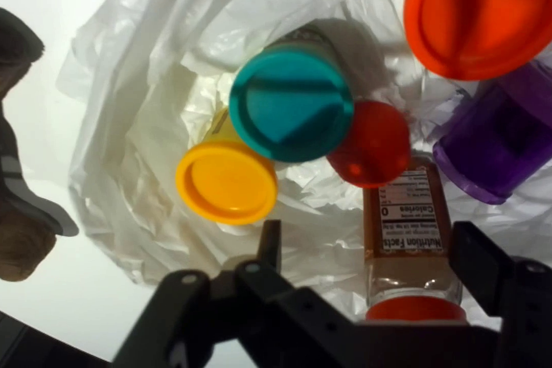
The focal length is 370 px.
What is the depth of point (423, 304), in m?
0.148
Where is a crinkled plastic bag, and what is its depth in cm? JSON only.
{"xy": [143, 133], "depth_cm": 18.6}
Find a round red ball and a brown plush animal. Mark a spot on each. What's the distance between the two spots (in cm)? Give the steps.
Round red ball: at (372, 143), depth ≈ 17.1 cm
Brown plush animal: at (2, 232), depth ≈ 26.1 cm
Offset across the image ≈ 24.5 cm
Depth offset = 26.1 - 17.1 = 9.0 cm
Total distance = √(offset across the image² + depth offset²) = √(24.5² + 9.0²) = 26.1 cm
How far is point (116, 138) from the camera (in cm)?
16.9
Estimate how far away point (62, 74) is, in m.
0.215
